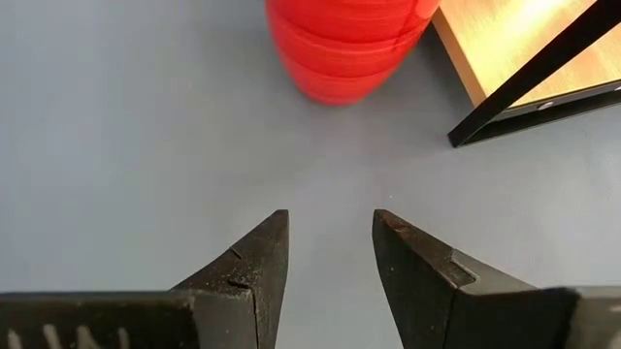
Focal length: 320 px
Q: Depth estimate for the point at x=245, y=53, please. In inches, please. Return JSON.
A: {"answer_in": 9.0}
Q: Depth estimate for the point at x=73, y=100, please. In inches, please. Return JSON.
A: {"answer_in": 8.4}
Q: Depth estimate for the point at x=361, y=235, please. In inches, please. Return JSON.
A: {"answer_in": 7.4}
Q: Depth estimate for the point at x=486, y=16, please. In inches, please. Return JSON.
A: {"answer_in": 7.4}
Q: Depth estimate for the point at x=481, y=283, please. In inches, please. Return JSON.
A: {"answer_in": 2.4}
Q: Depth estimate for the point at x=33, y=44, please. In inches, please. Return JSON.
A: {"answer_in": 9.0}
